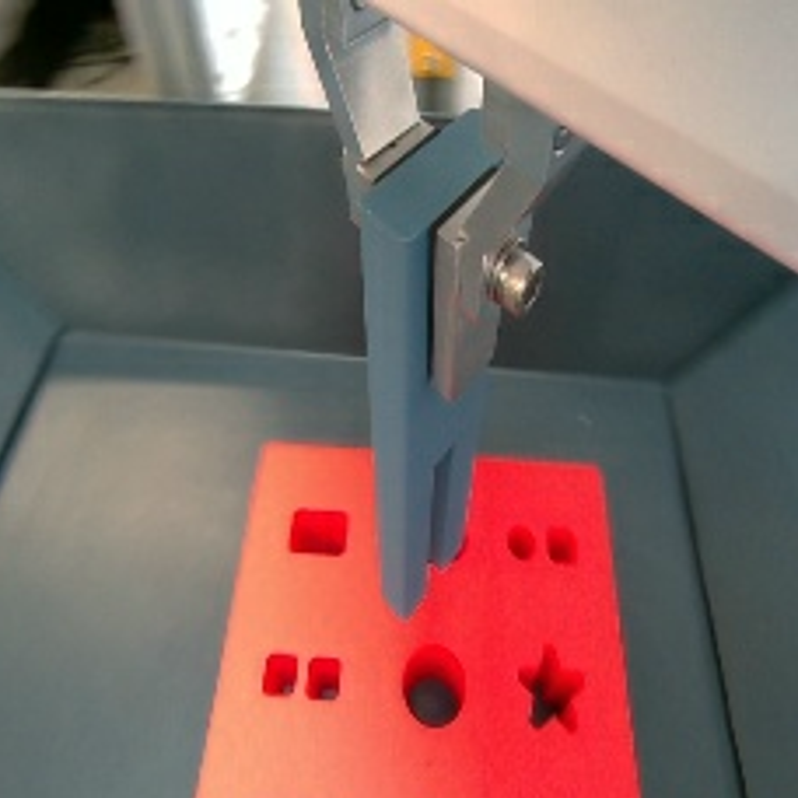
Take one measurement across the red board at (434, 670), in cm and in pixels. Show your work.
Physical size ≈ 22.9 cm
Opposite edges: (222, 670), (624, 670)
Apparent size = 624 − 222 = 402 px
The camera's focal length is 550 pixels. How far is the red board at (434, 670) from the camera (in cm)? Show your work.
Distance = focal length × physical size ÷ apparent size = 550 × 22.9 ÷ 402 = 31.3 cm
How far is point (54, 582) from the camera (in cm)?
38.5
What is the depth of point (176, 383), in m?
0.464
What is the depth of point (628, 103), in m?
0.070
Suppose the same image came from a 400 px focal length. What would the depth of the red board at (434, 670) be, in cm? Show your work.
Distance = focal length × physical size ÷ apparent size = 400 × 22.9 ÷ 402 = 22.8 cm
